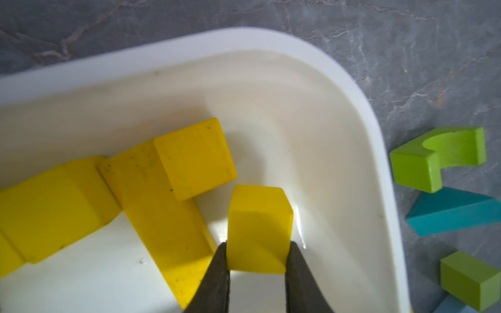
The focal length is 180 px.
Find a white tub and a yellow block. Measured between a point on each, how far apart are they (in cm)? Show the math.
White tub: at (272, 124), depth: about 12.1 cm
Yellow block: at (260, 215), depth: about 7.7 cm
Difference in the image plane: about 4.5 cm
Depth difference = 12.1 - 7.7 = 4.4 cm
Total distance = sqrt(difference in the image plane^2 + depth difference^2) = sqrt(4.5^2 + 4.4^2) = 6.3 cm
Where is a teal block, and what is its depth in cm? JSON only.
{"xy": [447, 210], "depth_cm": 14.3}
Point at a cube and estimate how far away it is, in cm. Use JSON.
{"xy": [458, 282], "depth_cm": 16.8}
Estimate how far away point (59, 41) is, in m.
0.092
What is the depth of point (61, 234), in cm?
7.3
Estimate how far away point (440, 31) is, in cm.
15.0
